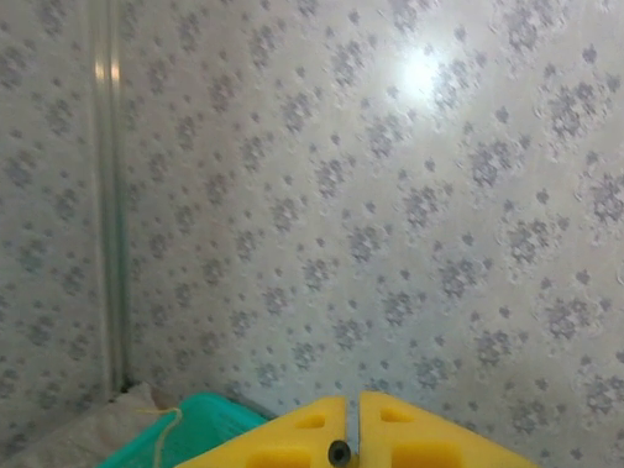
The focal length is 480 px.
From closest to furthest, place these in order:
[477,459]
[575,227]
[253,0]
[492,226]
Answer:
[477,459], [575,227], [492,226], [253,0]

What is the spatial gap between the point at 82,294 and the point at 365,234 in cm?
51.1

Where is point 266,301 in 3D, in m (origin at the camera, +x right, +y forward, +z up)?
(-0.063, 0.682, -0.095)

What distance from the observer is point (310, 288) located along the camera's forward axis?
63.2cm

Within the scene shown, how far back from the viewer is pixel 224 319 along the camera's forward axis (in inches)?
29.24

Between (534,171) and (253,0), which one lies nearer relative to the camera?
(534,171)

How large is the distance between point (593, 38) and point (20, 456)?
90.7 cm

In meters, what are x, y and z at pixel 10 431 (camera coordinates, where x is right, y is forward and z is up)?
(-0.470, 0.781, -0.310)

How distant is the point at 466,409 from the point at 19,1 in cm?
72.0

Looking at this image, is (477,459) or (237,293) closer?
(477,459)

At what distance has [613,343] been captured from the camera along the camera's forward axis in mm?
444

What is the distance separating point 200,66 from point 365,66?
0.24m

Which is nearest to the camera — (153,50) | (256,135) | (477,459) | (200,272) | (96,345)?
(477,459)

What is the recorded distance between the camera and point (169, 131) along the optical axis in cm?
69.3

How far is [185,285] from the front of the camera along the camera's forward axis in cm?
77.0

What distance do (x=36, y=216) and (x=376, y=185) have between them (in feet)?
1.60

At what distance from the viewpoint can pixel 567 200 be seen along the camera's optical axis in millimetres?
433

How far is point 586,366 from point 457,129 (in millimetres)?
272

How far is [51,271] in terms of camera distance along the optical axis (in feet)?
2.46

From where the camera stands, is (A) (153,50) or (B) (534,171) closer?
(B) (534,171)

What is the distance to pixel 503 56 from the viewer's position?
0.43 m

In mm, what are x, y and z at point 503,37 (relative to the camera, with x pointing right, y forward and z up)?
(175, 428, 179)

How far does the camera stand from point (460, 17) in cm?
44.4
